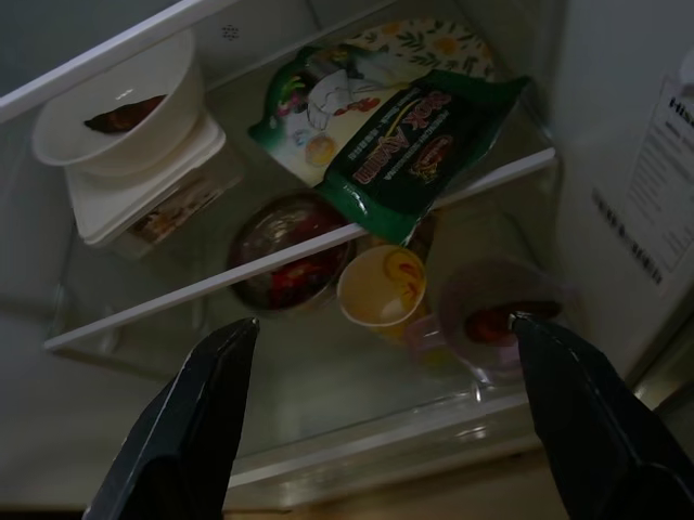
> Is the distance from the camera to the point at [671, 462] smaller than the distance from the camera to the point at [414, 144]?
yep
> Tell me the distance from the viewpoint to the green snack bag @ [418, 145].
approximately 0.299 m
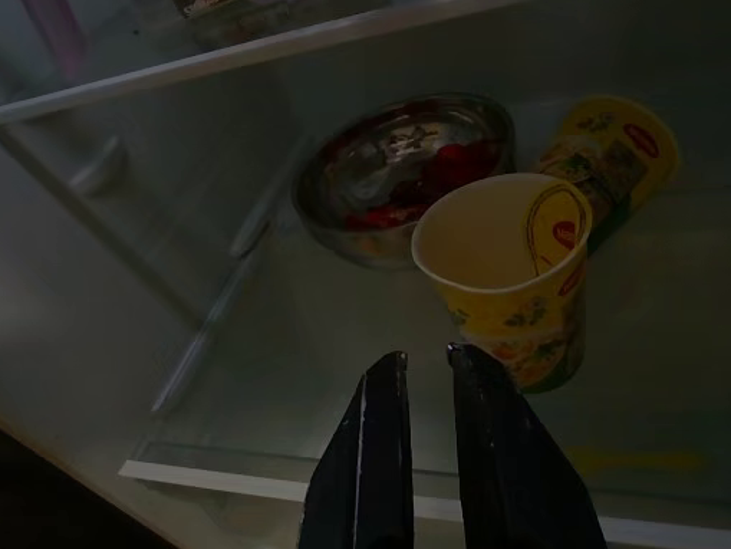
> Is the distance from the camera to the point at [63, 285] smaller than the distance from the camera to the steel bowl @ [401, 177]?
yep
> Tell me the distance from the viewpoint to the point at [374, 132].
approximately 0.474 m
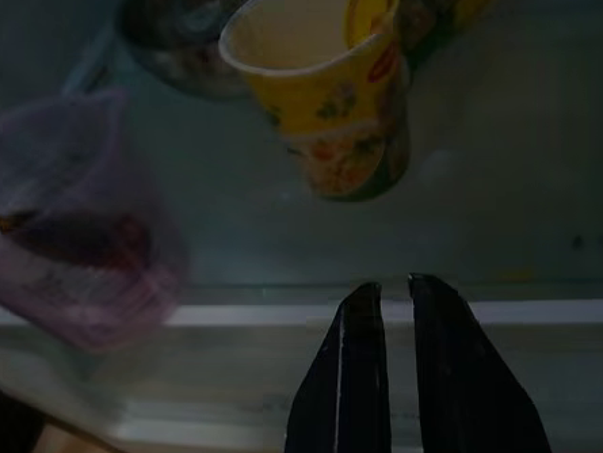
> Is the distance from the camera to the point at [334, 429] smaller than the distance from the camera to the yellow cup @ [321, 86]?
yep
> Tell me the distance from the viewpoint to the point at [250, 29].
approximately 0.286 m
